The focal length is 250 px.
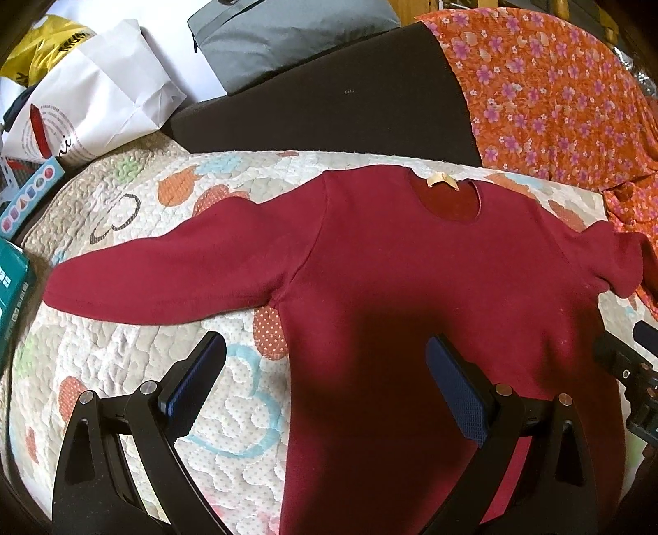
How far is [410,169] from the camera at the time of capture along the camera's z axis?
0.311 metres

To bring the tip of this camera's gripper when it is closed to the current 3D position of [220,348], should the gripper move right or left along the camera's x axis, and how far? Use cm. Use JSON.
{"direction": "left", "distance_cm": 4.8}

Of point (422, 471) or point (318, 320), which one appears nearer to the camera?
point (422, 471)

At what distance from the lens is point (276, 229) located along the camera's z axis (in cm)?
25.1

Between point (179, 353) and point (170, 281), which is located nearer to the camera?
point (179, 353)

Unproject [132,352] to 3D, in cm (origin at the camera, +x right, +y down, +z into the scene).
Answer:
(-18.6, 7.9, 18.3)

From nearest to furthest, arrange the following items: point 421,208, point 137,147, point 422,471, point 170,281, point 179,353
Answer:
1. point 422,471
2. point 179,353
3. point 170,281
4. point 421,208
5. point 137,147

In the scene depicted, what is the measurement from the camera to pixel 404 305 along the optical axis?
0.199 metres

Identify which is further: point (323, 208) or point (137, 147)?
point (137, 147)

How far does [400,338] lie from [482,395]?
119mm

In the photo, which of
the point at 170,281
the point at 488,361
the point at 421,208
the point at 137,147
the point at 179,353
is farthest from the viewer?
the point at 137,147

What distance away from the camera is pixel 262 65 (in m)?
0.338

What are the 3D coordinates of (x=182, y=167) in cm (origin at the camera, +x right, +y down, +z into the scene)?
(-25.9, -18.6, 38.2)

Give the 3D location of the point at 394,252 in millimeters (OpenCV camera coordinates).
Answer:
(65, -16, 234)

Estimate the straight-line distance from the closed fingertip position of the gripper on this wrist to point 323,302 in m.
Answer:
0.073

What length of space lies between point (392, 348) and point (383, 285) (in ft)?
0.185

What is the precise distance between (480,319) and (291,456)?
7.14 inches

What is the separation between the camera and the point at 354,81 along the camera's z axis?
333 millimetres

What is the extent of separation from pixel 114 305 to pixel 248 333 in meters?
0.165

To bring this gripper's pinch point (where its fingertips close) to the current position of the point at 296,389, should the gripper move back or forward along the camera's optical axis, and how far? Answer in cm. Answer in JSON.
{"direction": "forward", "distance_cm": 3.6}

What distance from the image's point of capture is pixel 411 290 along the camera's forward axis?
8.16 inches

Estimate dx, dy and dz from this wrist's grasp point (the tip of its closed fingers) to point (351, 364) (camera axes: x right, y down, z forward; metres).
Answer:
(0.019, 0.033, 0.043)

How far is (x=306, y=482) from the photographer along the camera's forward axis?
0.404 ft

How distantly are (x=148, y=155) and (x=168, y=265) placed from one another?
0.399 metres

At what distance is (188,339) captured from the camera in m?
0.200

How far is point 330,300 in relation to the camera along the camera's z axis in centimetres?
20.3

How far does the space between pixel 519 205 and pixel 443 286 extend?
0.205m
